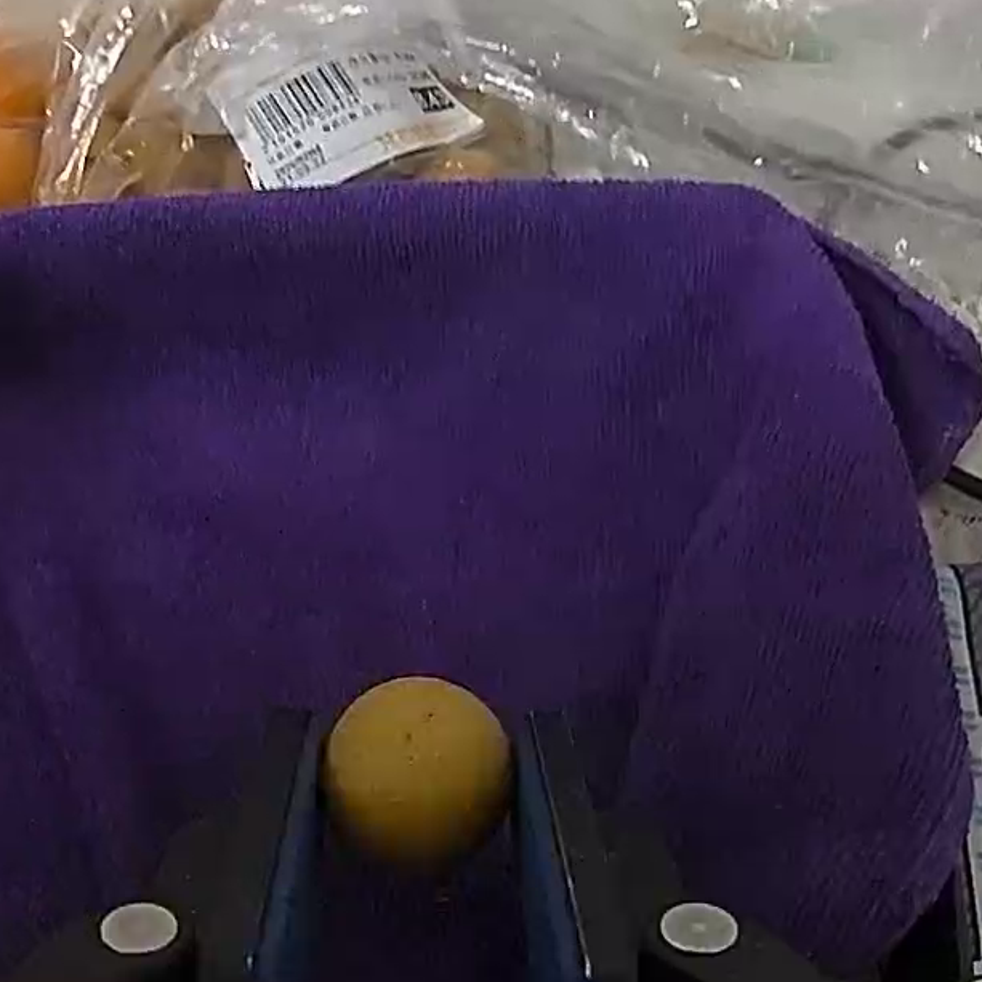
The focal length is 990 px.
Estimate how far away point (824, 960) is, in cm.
9.6
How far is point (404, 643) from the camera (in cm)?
15.0
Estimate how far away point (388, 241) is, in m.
0.166
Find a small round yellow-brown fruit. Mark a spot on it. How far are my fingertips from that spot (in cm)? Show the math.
Where the fingertips would meet: pixel (427, 763), depth ≈ 12.9 cm
Small round yellow-brown fruit: pixel (415, 768), depth ≈ 10.6 cm
Ahead = object depth - fingertip depth = 10.6 - 12.9 = -2.3 cm
Right of the fingertips ≈ -0.2 cm
Down from the fingertips ≈ -0.6 cm
Total distance = √(ahead² + right² + down²) = √((-2.3)² + (-0.2)² + (-0.6)²) = 2.4 cm
